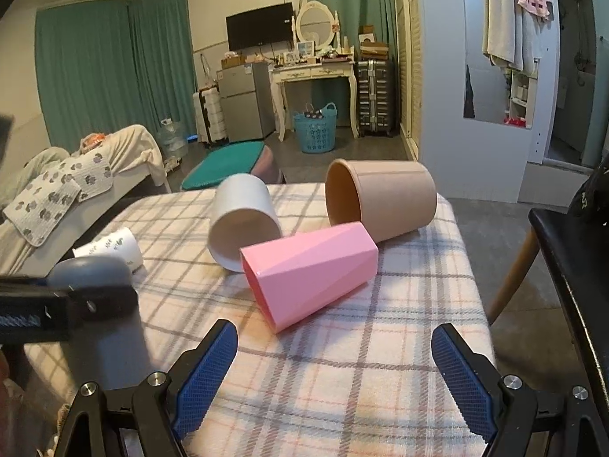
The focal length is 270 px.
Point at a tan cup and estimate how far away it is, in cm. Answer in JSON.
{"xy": [382, 198], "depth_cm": 22.3}
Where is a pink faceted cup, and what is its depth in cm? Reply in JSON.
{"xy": [311, 270], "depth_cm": 18.1}
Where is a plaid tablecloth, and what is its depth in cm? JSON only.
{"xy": [379, 349], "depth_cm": 18.2}
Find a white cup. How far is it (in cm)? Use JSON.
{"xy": [243, 222], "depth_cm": 22.9}
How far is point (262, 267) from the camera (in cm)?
16.9
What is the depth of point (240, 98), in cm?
222.0
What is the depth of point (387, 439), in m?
0.13
